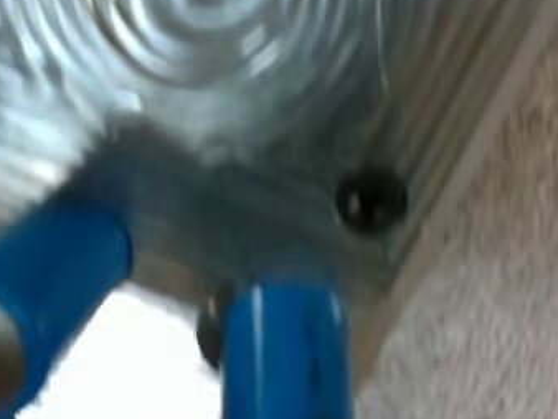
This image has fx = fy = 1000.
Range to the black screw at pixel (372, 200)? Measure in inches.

5.8in

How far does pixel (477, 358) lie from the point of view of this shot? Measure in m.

0.214m

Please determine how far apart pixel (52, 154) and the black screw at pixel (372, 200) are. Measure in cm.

4.8cm

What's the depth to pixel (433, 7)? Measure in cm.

14.2cm

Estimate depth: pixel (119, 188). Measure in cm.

14.9cm

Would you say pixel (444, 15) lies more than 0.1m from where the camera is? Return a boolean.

True

